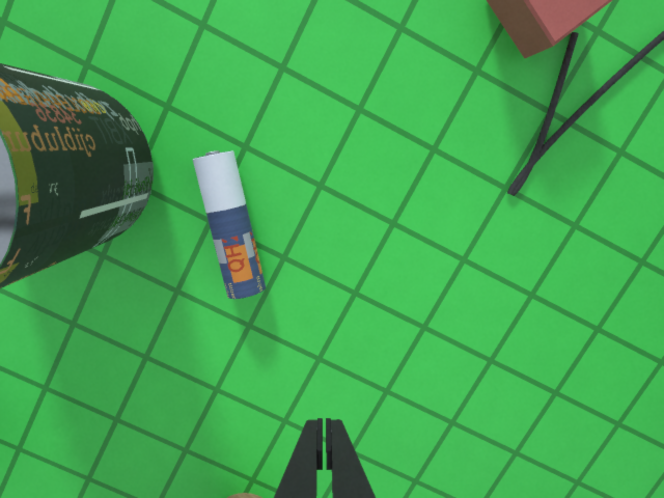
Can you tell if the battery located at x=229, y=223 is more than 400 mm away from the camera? No
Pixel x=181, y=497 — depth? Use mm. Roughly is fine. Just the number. 266
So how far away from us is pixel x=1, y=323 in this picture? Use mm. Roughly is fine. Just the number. 245
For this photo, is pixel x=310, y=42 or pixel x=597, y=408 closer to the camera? pixel x=310, y=42
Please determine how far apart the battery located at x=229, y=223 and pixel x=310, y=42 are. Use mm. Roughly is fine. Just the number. 88
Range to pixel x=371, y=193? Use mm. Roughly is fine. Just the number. 233
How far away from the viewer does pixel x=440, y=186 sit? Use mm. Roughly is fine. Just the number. 233
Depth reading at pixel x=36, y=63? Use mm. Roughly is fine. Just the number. 220
